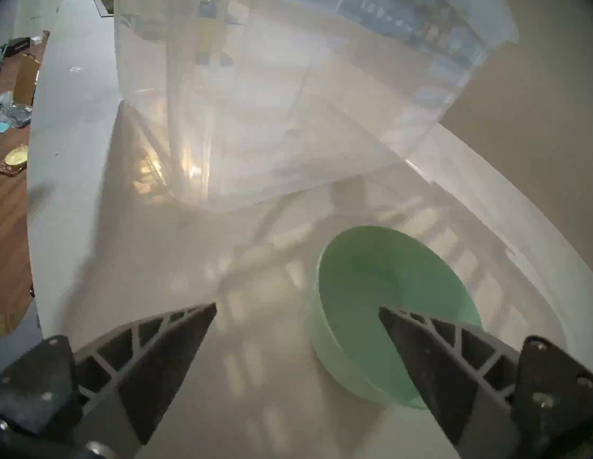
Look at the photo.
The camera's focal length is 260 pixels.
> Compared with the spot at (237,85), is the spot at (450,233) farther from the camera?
yes
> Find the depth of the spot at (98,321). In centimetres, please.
12.8 centimeters
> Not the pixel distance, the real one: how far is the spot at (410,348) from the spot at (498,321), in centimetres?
22.4 centimeters
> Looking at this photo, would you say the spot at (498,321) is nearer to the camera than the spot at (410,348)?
no
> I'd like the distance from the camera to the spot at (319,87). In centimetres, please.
15.7 centimeters
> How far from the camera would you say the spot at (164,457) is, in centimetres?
9.8 centimeters
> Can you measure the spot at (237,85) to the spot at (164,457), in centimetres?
18.3 centimeters
